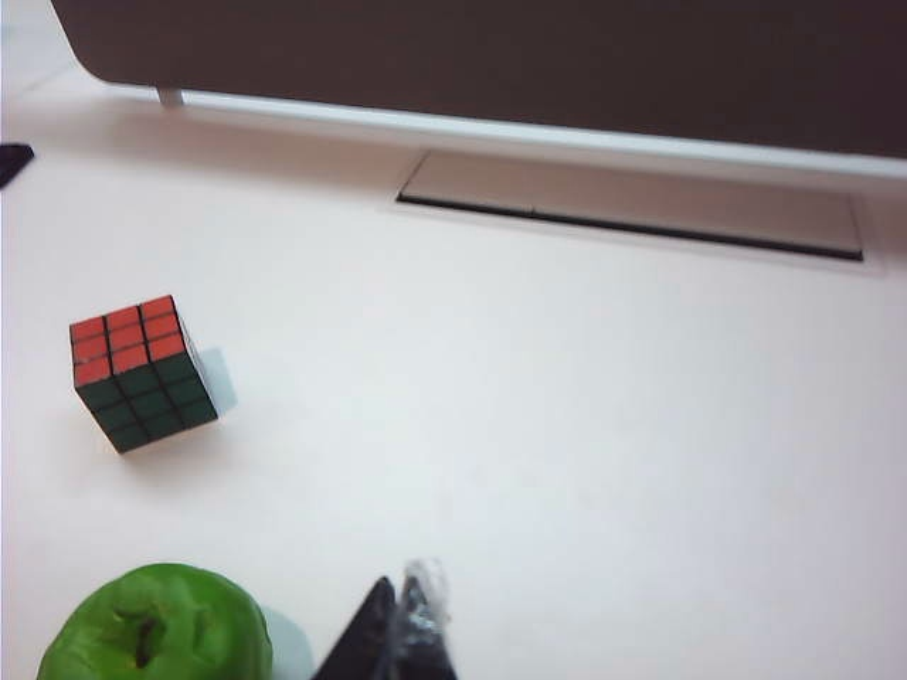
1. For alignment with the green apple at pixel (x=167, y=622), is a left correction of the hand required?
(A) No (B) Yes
B
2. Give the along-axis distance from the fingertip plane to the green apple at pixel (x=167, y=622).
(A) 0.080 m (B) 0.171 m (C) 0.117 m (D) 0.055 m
A
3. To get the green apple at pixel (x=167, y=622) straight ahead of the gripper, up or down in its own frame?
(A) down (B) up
A
